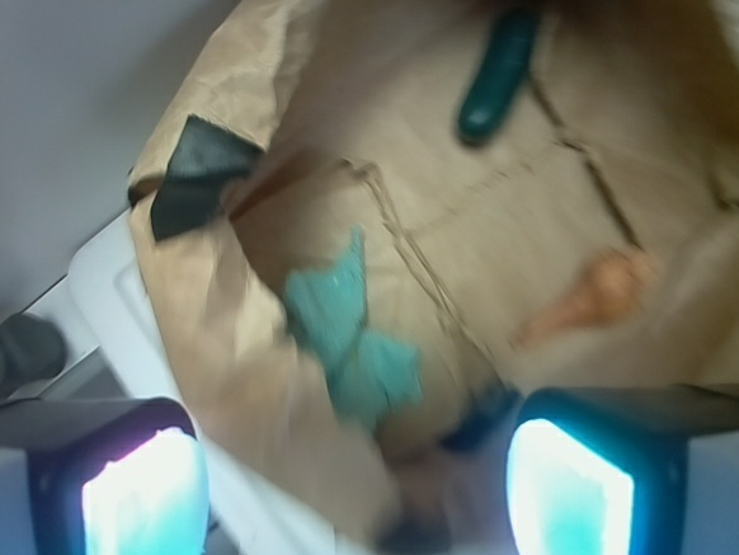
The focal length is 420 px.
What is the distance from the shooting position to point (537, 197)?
21.5 centimetres

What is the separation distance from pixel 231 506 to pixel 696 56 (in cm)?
32.8

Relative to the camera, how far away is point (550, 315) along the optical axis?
0.699 ft

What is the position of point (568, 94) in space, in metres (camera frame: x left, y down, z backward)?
(-0.101, -0.092, -0.211)

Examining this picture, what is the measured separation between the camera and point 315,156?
0.212 meters

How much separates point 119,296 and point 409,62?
19.5 cm

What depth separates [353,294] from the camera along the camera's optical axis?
21.0 cm

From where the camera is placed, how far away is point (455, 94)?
0.214 metres

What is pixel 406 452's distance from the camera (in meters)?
0.210

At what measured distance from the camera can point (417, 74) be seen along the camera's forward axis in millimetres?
213

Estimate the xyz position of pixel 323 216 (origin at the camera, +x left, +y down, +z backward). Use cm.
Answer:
(2.3, -3.1, -21.2)

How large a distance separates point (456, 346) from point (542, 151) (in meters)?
0.108

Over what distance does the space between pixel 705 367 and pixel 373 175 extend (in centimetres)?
19.7

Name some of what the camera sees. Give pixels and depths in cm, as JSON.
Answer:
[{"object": "pickle", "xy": [497, 75], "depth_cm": 20.0}, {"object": "seashell", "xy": [588, 297], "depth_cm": 20.3}]

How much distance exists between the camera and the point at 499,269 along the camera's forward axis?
0.215 metres
